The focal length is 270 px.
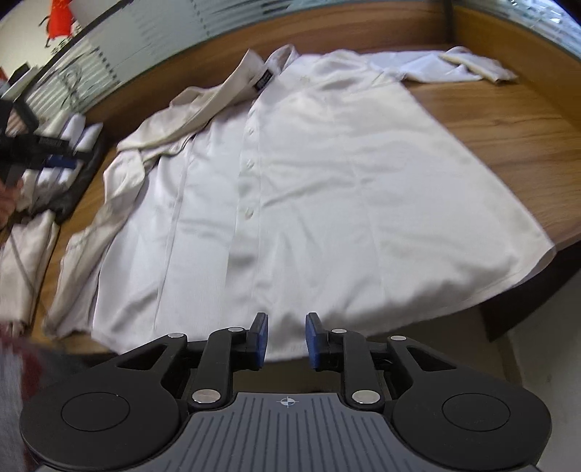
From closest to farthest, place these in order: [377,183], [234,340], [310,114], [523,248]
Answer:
[234,340], [523,248], [377,183], [310,114]

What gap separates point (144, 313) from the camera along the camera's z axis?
25.9 cm

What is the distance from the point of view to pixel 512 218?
18.8 centimetres

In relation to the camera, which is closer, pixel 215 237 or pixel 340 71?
pixel 215 237

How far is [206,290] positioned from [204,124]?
0.335m

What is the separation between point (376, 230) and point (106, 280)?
0.326 meters

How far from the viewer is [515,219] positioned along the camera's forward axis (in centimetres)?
18.6

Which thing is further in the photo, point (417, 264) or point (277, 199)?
point (277, 199)

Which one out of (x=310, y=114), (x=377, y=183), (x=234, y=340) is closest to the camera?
(x=234, y=340)

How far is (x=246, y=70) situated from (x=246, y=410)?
50.4 cm

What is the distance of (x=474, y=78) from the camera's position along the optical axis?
0.336m

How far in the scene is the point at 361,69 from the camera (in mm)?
394

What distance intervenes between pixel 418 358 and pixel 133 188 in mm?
428

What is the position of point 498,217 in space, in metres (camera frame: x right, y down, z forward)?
(0.193, -0.031, 0.196)

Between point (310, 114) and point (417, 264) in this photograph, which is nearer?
point (417, 264)

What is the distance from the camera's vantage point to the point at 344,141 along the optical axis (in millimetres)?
311

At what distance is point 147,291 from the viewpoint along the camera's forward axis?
0.894 ft

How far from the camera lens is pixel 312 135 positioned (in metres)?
0.334

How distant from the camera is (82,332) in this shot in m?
0.278

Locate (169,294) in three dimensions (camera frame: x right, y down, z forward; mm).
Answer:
(-122, 45, 261)

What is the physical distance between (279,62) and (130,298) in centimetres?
50.5

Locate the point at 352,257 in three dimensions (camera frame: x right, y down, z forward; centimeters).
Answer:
(5.4, 0.5, 22.4)

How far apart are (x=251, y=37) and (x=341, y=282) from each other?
571 mm
